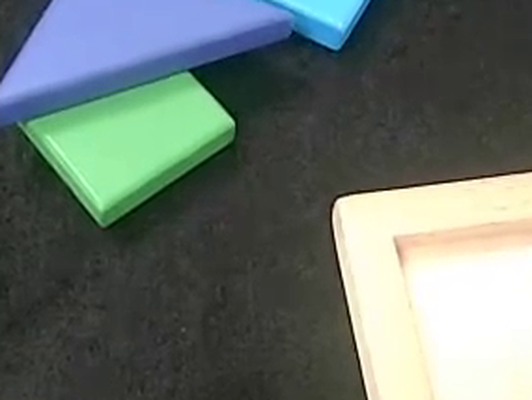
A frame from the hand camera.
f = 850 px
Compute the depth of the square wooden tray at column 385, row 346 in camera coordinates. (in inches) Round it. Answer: 6 in
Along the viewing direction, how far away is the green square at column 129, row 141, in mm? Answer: 173 mm
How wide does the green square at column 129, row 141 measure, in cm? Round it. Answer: 2 cm
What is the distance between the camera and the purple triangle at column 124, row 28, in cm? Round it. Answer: 17 cm
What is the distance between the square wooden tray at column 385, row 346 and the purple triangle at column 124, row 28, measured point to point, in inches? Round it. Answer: 3 in
